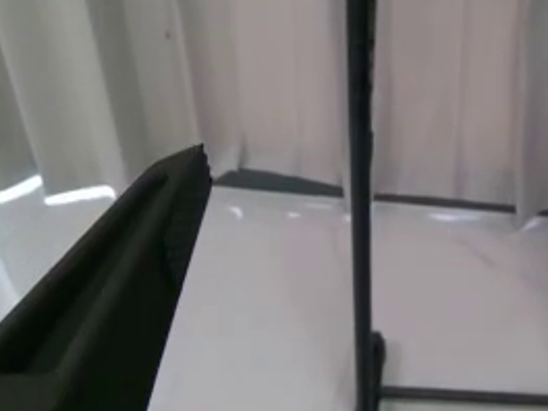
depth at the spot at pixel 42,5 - 1490 mm
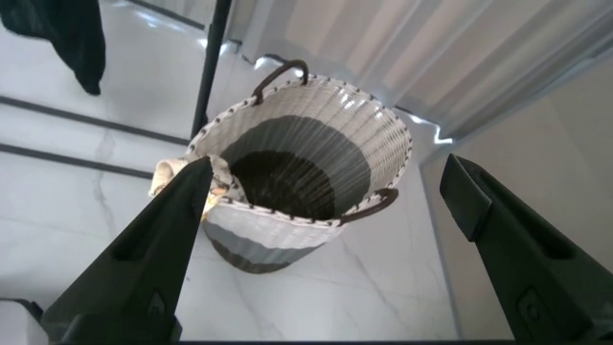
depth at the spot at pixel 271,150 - 896 mm
